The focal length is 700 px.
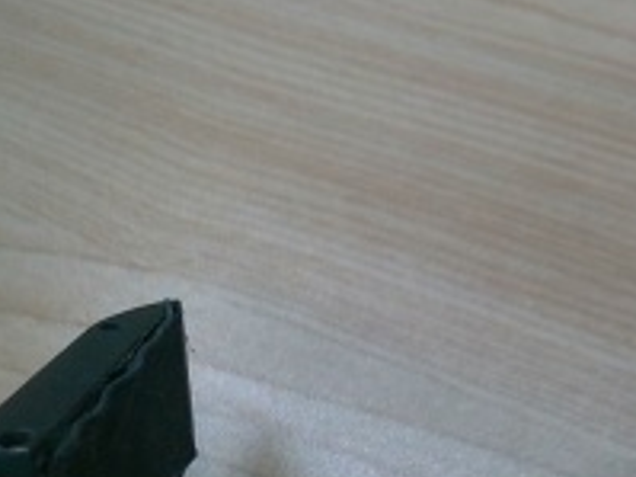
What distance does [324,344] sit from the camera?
119 millimetres

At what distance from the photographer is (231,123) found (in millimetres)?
151

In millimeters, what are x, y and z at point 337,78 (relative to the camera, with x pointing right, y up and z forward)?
(5, 34, 152)

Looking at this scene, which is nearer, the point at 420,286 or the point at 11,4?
the point at 420,286

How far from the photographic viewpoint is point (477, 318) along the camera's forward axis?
115 mm

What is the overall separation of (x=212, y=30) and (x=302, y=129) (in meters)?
0.04

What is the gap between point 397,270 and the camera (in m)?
0.12

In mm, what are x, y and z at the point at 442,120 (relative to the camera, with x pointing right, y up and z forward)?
(26, 24, 140)

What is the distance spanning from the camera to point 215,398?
0.385 ft

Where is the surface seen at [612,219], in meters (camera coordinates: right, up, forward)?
(0.053, 0.004, 0.120)

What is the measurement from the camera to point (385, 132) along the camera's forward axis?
0.465 feet

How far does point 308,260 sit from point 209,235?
0.02 meters

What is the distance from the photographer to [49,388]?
71mm

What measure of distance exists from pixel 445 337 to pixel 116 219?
0.07m

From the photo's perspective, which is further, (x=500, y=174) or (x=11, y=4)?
(x=11, y=4)

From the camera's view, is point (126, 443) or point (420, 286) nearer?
point (126, 443)

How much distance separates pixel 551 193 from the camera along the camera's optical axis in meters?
0.13

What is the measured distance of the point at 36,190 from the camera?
5.96 inches

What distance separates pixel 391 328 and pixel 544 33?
0.08 metres

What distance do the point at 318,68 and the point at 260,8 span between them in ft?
0.09

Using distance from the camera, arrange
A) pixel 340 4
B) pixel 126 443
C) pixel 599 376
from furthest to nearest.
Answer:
pixel 340 4
pixel 599 376
pixel 126 443

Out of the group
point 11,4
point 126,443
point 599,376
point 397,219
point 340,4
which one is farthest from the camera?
point 11,4

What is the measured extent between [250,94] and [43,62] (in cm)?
5.4
